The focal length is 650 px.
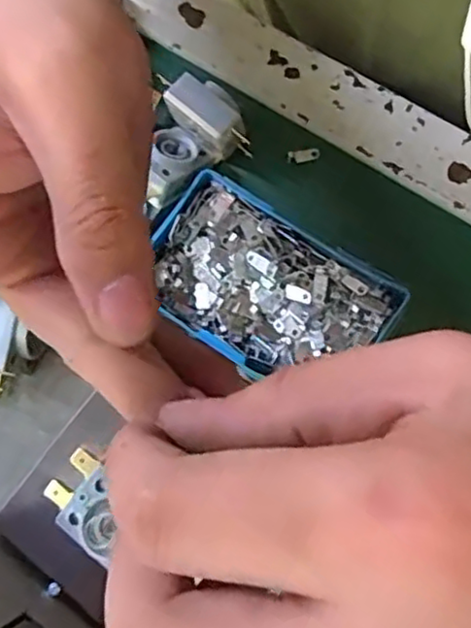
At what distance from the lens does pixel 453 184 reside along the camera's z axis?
0.314 metres

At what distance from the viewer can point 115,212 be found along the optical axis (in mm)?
144

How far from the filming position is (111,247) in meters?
0.146

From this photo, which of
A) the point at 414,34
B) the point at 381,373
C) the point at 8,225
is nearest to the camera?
the point at 381,373

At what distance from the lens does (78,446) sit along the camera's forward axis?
26.0 centimetres

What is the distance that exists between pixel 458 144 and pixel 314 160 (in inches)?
2.85

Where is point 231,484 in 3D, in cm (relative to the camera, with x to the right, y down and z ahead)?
(0.0, 2.6, 10.3)

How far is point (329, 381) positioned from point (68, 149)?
7.4cm

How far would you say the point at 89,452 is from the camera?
0.845ft

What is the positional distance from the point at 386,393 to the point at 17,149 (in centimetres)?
9.7

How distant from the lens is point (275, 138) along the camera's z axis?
33.0 cm

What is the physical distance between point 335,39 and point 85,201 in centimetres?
27.0

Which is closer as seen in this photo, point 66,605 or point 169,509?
point 169,509

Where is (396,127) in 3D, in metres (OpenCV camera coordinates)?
(0.082, -0.095, 0.322)

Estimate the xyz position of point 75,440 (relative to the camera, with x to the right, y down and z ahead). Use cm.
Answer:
(-6.2, 4.9, 26.1)

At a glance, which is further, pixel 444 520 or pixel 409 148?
pixel 409 148

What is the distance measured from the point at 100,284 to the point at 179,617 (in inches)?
2.82

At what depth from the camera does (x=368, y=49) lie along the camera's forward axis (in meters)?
0.344

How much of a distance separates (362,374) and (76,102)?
0.084 m

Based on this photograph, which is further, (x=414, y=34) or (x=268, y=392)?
(x=414, y=34)

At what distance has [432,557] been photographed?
89mm

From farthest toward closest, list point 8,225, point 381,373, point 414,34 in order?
point 414,34, point 8,225, point 381,373

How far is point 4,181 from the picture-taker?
0.150 m
